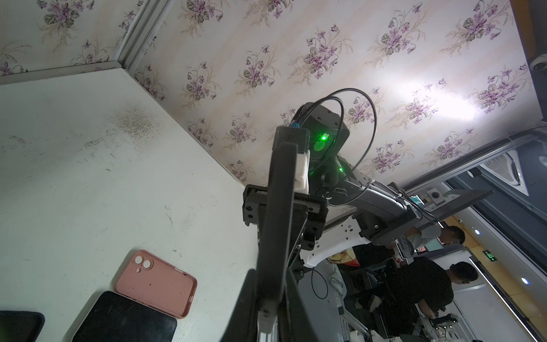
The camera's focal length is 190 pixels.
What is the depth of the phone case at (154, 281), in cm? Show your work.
True size ~ 14.8 cm
Edge pixels: (125, 268), (192, 298)
Apparent size = sqrt((192 - 125)**2 + (298 - 268)**2) = 73 px
Distance from the camera = focal length * true size / apparent size = 190 * 14.8 / 73 = 38.5 cm
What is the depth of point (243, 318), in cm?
6.5
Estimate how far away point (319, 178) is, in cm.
32.9
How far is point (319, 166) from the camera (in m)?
0.319
